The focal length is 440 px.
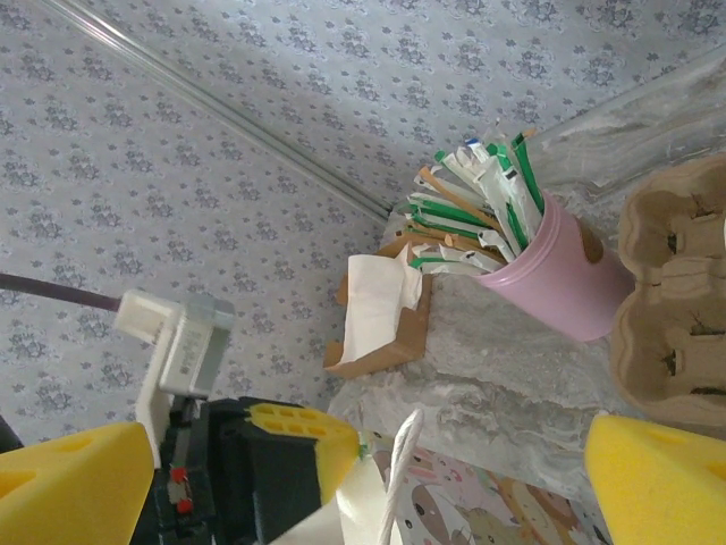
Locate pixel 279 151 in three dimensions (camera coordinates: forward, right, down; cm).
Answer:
(92.8, -17.8, -25.5)

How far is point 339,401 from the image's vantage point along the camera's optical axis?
2.660ft

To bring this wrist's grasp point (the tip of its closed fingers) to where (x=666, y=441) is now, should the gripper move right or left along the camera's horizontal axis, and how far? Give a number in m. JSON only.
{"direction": "right", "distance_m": 0.052}

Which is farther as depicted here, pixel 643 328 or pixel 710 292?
pixel 643 328

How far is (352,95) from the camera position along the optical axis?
764 mm

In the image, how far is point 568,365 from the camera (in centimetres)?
47.1

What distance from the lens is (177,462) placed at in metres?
0.185

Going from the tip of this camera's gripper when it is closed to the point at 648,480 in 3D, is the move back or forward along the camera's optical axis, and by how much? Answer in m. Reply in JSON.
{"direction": "back", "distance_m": 0.018}

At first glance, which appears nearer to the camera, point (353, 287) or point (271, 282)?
point (353, 287)

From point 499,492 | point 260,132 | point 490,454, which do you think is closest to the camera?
point 499,492

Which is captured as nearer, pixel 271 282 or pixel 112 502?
pixel 112 502

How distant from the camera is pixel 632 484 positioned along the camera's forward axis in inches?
3.13

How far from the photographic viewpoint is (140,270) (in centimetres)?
75.6

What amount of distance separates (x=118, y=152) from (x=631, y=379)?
823mm

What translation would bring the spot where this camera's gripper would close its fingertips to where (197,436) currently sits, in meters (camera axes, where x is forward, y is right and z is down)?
(0.107, -0.077, 0.039)

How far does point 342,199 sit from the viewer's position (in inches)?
39.70

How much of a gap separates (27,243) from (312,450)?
2.258 ft

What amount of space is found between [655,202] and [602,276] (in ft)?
0.258

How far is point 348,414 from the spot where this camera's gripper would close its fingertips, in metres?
0.705

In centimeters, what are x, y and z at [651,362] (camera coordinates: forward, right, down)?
(34.5, 22.6, 7.1)

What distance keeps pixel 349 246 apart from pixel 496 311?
469mm

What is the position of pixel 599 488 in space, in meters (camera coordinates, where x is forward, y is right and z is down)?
(0.090, 0.048, 0.044)

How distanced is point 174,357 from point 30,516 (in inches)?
4.94

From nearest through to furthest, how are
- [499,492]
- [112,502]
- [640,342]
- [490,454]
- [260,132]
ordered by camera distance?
[112,502] < [499,492] < [640,342] < [490,454] < [260,132]

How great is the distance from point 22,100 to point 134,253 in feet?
0.963

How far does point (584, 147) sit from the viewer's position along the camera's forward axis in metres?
0.598

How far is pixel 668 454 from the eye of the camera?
7.2 cm
